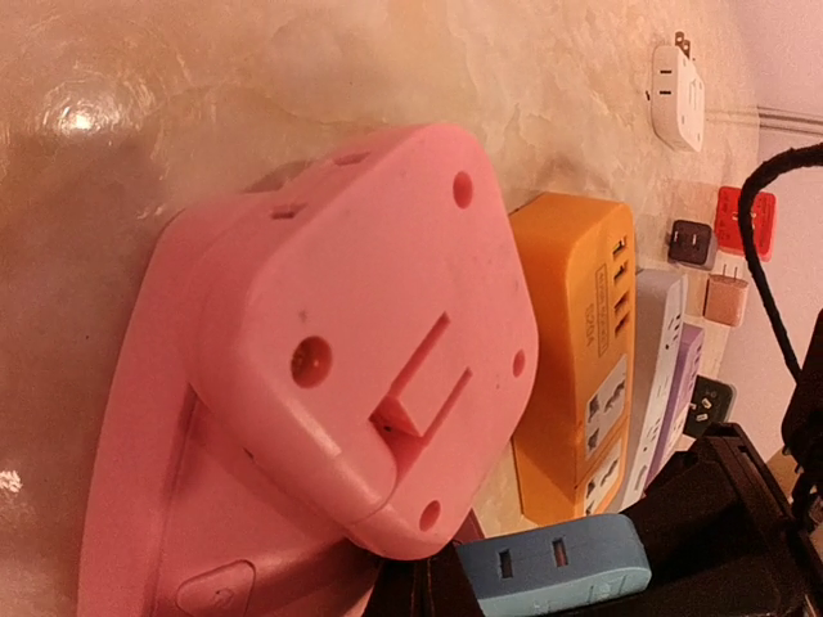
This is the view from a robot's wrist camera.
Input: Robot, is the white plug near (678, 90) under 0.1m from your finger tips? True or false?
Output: False
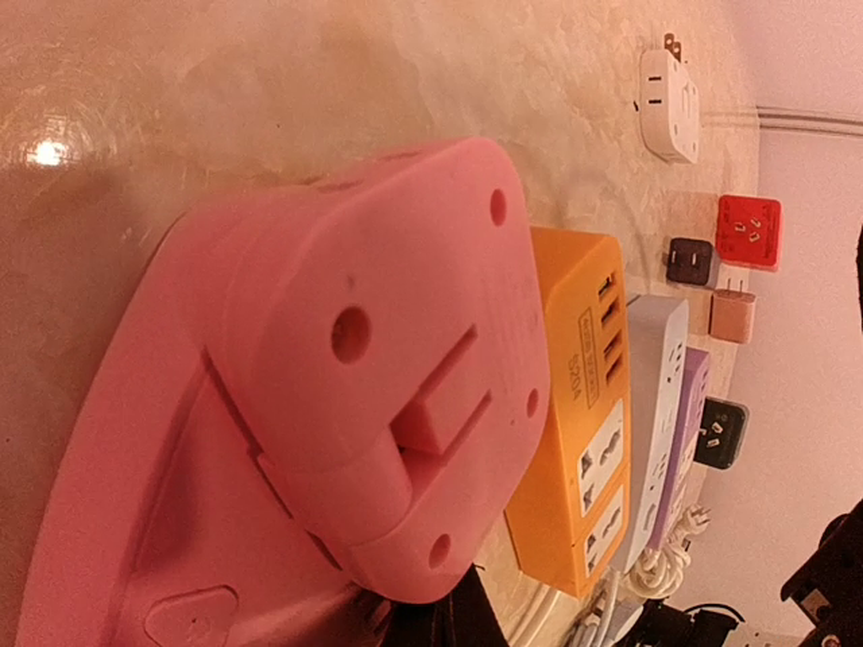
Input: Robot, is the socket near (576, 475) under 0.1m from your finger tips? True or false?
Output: True
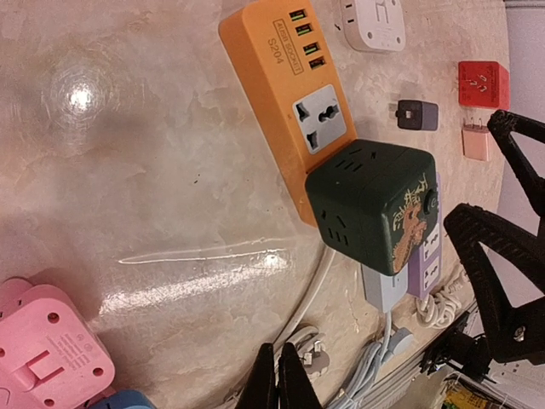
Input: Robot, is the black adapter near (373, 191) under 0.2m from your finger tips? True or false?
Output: True
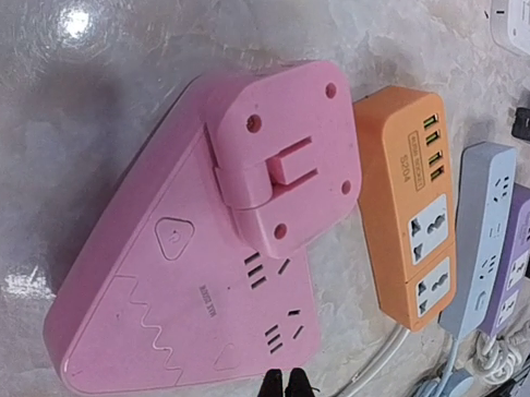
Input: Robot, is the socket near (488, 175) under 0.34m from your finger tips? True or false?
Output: True
